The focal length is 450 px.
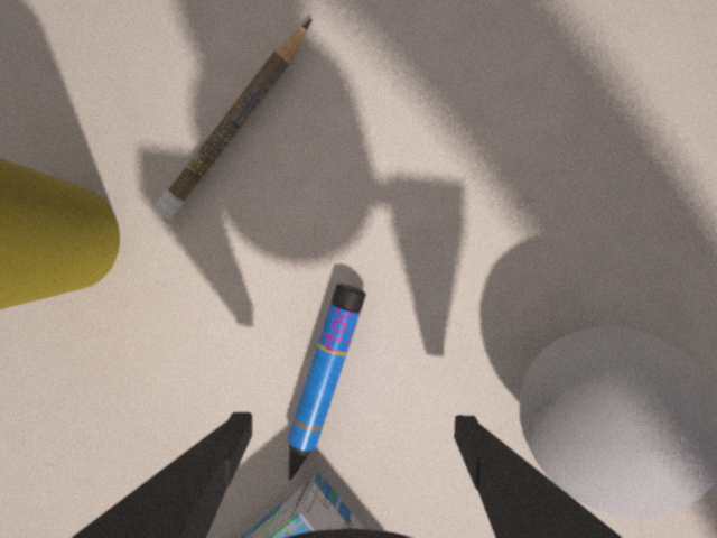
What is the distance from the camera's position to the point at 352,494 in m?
0.218

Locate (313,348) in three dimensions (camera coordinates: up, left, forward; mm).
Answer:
(-39, 22, 218)

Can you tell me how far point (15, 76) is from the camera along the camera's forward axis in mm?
237

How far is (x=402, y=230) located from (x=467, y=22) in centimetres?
9.8

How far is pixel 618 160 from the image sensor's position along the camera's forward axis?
19.5 cm

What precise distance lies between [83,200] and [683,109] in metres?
0.272

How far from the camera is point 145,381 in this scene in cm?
23.2

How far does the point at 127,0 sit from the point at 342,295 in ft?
0.609

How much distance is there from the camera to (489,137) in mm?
203

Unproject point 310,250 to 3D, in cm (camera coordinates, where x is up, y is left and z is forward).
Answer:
(0.9, 2.3, 21.7)

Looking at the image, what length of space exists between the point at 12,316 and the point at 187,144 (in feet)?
0.447

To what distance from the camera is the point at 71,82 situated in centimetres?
23.2

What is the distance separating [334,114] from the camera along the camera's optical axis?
213mm

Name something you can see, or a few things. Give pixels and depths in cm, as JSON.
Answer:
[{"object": "marker", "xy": [324, 373], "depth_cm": 20.3}, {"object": "pencil", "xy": [230, 124], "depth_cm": 21.1}]

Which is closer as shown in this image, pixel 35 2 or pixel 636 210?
pixel 636 210

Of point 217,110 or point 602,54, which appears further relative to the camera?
point 217,110

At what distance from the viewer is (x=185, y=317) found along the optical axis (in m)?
0.228
